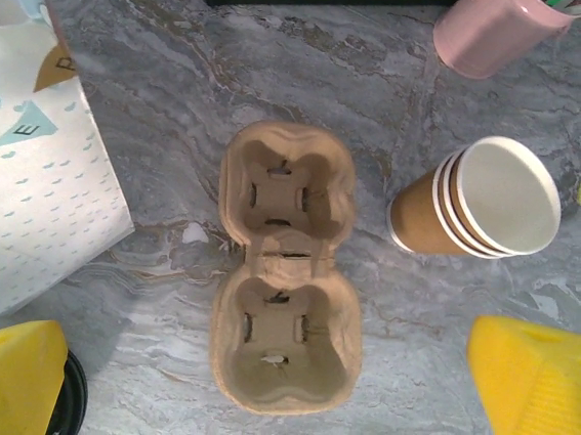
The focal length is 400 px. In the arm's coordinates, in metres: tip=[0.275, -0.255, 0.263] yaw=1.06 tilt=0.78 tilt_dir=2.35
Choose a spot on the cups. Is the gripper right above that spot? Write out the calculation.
Cups: at (479, 200)
Where the gripper would land: (180, 321)
Gap right in the image ≈ 0.210 m
Gap up in the image ≈ 0.088 m
Image right, in the arm's axes = (cos(yaw), sin(yaw)) = (cos(1.06), sin(1.06)) = (0.489, 0.872)
Image up, in the arm's axes = (-sin(yaw), cos(yaw)) = (-0.872, 0.489)
Move = gap right * image right + gap up * image up = 0.210 * (0.489, 0.872) + 0.088 * (-0.872, 0.489) = (0.026, 0.226) m
New position = tip + move = (0.275, -0.255) + (0.026, 0.226) = (0.301, -0.029) m
Length of the move = sqrt(0.026^2 + 0.226^2) = 0.227 m
Lined up (within 0.02 m)? 0.227 >= 0.02, so no
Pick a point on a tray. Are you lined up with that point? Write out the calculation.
Tray: at (284, 271)
Where the gripper would land: (180, 321)
Gap right in the image ≈ 0.068 m
Gap up in the image ≈ 0.036 m
Image right, in the arm's axes = (cos(yaw), sin(yaw)) = (cos(1.06), sin(1.06)) = (0.489, 0.872)
Image up, in the arm's axes = (-sin(yaw), cos(yaw)) = (-0.872, 0.489)
Move = gap right * image right + gap up * image up = 0.068 * (0.489, 0.872) + 0.036 * (-0.872, 0.489) = (0.002, 0.077) m
New position = tip + move = (0.275, -0.255) + (0.002, 0.077) = (0.277, -0.178) m
Length of the move = sqrt(0.002^2 + 0.077^2) = 0.077 m
Lined up (within 0.02 m)? 0.077 >= 0.02, so no
